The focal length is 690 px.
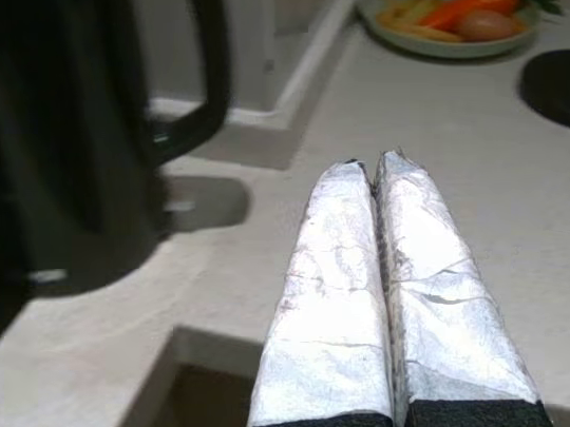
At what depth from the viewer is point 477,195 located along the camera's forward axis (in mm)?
535

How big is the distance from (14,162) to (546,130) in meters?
0.443

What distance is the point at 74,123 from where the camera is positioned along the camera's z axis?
393 mm

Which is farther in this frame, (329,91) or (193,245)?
(329,91)

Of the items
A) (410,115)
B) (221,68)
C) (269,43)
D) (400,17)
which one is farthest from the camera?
(400,17)

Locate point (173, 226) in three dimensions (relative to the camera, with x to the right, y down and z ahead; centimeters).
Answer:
(-8.2, 0.9, 50.9)

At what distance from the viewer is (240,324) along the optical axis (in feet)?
1.437

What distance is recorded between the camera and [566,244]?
49.0cm

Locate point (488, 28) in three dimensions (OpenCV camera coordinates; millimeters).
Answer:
(209, -191, 703)

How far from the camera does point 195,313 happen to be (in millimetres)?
444

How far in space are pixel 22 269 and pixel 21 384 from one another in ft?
0.256

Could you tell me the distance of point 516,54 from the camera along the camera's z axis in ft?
2.353

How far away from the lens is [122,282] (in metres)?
0.466

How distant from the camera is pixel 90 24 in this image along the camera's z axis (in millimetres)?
365

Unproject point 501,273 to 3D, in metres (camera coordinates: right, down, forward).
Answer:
(0.149, 0.041, 0.469)

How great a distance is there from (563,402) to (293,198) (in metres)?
0.242

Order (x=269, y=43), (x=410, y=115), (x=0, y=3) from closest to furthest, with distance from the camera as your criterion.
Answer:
(x=0, y=3) < (x=269, y=43) < (x=410, y=115)

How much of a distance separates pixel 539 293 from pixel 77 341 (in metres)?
0.301

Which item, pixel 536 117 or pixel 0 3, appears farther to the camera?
pixel 536 117

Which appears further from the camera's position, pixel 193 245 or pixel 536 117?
pixel 536 117

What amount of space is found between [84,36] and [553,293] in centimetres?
33.2

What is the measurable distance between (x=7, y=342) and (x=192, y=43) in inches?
10.21

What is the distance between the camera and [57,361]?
1.369ft
